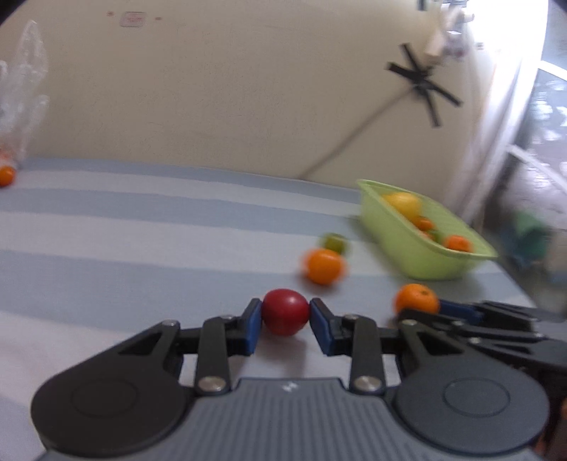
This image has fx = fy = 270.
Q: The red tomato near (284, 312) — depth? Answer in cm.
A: Its depth is about 14.2 centimetres.
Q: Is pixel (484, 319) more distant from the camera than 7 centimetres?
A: yes
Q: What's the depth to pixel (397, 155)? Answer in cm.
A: I'd say 51.3 centimetres.
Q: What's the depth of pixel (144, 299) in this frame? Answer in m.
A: About 0.160 metres from the camera.
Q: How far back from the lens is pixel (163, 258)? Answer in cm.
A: That's 19.8 centimetres.
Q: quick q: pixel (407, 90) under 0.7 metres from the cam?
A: yes
